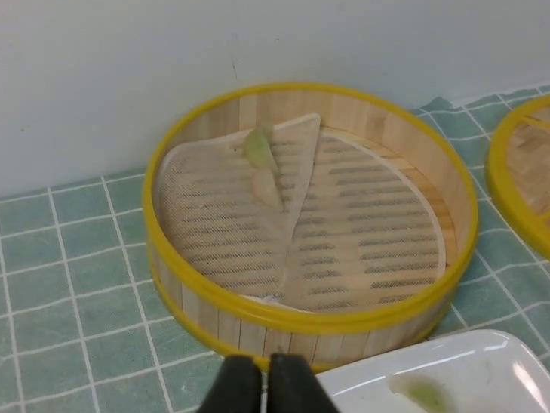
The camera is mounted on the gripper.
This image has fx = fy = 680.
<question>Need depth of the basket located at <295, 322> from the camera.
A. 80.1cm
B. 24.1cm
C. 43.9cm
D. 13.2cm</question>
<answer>C</answer>
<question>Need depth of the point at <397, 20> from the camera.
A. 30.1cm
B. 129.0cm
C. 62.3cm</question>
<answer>C</answer>
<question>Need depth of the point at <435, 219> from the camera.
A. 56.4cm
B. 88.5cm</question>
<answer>A</answer>
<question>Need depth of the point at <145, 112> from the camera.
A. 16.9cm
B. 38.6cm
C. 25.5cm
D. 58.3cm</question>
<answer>D</answer>
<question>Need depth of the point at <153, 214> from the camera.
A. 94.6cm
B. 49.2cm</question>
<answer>B</answer>
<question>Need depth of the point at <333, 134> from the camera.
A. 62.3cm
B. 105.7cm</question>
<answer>A</answer>
